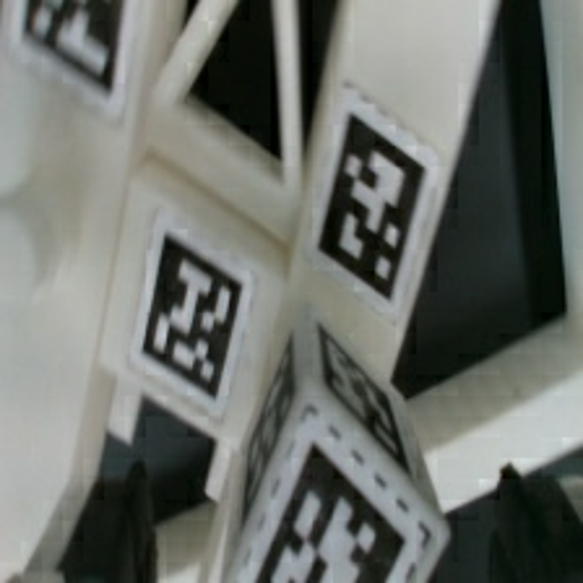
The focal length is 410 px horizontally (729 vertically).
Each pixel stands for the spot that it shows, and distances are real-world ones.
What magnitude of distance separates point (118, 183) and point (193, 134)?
0.064ft

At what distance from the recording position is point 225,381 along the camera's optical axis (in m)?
0.107

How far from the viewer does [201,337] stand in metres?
0.105

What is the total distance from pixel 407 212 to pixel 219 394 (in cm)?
5.4

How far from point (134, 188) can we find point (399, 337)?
69 mm

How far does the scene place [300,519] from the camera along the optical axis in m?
0.074

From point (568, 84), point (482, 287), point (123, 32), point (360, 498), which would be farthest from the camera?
point (482, 287)

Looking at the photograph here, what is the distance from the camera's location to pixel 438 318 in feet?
0.679

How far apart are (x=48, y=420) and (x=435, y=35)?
0.110 metres

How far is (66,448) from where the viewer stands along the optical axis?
0.108 m

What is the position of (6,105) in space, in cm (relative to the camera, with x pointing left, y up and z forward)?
(6.7, 2.4, 9.5)

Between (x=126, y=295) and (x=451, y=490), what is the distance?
15.4cm

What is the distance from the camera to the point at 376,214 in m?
0.100

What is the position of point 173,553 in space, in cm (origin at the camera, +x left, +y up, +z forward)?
(6.2, -7.6, 20.9)

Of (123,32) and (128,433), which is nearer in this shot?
(123,32)

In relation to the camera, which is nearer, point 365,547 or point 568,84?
point 365,547

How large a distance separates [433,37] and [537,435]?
14.1cm

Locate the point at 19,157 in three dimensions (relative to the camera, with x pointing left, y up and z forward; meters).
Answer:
(0.065, 0.017, 0.096)

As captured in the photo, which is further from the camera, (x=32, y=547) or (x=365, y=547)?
(x=32, y=547)

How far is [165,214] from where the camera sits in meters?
0.100

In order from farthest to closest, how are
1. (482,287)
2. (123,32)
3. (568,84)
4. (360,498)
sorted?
(482,287) > (568,84) > (123,32) > (360,498)

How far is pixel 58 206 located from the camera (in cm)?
9.4

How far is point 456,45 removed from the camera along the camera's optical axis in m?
0.094
